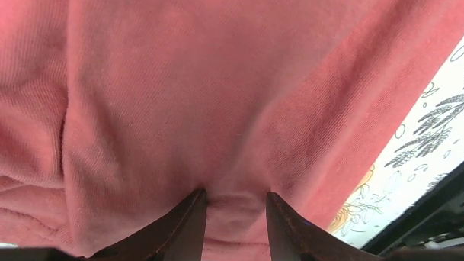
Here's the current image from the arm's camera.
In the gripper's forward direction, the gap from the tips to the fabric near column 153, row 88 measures 0.7 cm.
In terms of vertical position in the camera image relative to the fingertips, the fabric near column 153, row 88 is further up.
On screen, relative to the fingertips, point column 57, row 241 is lower.
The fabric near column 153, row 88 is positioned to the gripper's left.
